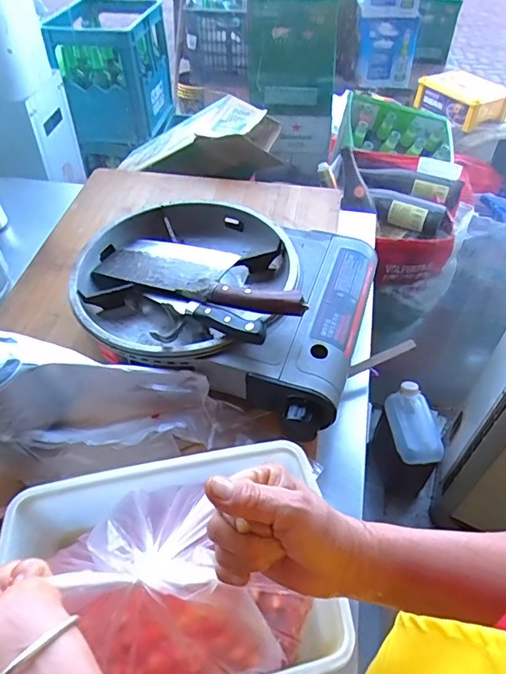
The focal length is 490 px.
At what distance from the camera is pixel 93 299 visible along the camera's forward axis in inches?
26.36

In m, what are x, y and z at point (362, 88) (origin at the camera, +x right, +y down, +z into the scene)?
(0.430, -0.976, 1.915)

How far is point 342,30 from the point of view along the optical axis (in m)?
1.685

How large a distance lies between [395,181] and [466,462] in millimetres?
669

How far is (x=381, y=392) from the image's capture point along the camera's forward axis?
151.5 cm

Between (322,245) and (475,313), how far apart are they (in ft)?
2.845

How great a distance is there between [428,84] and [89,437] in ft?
5.152

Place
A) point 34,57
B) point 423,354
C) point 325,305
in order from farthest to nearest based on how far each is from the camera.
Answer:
point 423,354 → point 34,57 → point 325,305

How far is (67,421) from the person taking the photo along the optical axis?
0.583m

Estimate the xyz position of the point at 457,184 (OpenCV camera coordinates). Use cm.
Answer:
(48.5, -36.0, 115.0)

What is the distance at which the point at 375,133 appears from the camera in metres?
1.272

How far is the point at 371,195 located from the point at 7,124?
797mm

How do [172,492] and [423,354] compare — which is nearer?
[172,492]

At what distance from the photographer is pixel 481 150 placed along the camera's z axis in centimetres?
163.7

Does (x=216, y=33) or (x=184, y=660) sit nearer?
(x=184, y=660)

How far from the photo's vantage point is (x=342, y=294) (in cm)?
65.0

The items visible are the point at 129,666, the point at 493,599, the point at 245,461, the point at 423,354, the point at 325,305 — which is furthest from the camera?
the point at 423,354

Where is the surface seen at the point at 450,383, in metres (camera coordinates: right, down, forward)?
(0.621, 0.145, 1.540)

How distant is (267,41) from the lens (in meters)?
1.083

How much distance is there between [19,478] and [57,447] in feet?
0.239

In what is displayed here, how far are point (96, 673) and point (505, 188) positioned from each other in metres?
1.822

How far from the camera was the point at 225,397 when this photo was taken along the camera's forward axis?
0.622 meters
